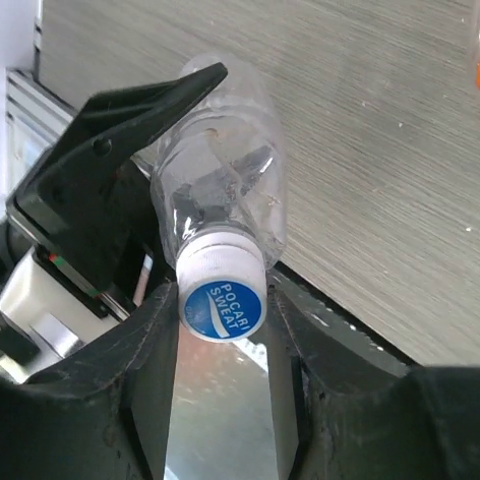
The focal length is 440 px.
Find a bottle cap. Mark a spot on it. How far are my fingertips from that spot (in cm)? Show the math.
Where the fingertips would meet: pixel (222, 295), depth ~ 14.9 cm
Bottle cap: pixel (221, 259), depth ~ 14.2 cm
Forward = object depth - fingertip depth = 14.2 - 14.9 = -0.7 cm
Right of the fingertips ~ 0.0 cm
Down from the fingertips ~ -1.2 cm
Distance = sqrt(forward**2 + right**2 + down**2) = sqrt((-0.7)**2 + 0.0**2 + (-1.2)**2) = 1.4 cm
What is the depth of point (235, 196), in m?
0.183
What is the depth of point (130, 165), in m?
0.265
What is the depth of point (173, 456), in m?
0.710
